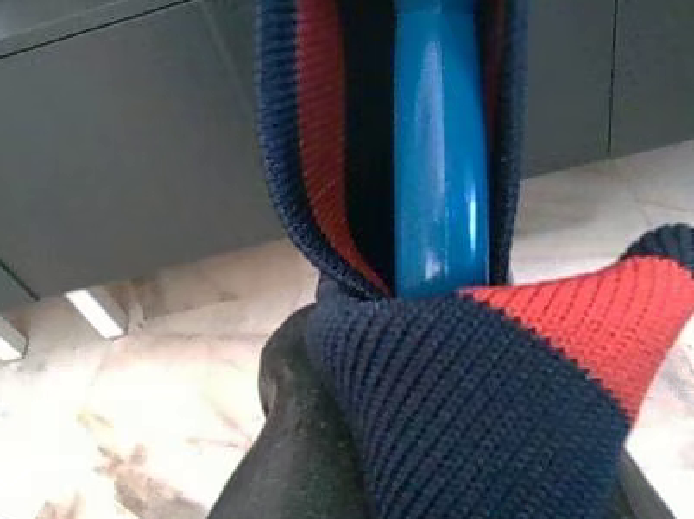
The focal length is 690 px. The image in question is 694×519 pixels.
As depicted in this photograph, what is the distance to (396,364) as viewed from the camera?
0.06 meters

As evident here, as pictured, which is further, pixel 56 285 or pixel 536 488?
pixel 56 285

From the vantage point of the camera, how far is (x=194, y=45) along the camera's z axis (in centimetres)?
65.4

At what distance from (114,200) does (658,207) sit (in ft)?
2.42

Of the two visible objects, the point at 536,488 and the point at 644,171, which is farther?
the point at 644,171

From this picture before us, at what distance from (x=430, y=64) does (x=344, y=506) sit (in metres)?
0.04

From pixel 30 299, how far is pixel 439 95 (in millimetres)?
958

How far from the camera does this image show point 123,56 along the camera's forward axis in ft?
2.16

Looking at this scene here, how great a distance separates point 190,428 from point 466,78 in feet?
3.12

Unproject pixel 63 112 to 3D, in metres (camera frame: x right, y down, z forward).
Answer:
(-0.282, -0.145, 0.710)

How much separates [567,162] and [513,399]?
79.2cm

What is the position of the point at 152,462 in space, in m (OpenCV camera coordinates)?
(-0.262, 0.274, 0.923)

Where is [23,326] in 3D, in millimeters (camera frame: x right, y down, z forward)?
(-526, 110, 1133)

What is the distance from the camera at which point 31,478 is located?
94.9 centimetres

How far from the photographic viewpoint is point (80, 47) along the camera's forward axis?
0.65m

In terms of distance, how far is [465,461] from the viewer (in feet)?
0.18

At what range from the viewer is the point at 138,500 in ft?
2.91

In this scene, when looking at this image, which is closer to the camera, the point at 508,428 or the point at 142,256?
the point at 508,428

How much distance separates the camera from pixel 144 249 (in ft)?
2.87

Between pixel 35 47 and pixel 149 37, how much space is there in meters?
0.10

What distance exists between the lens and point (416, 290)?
2.71 inches
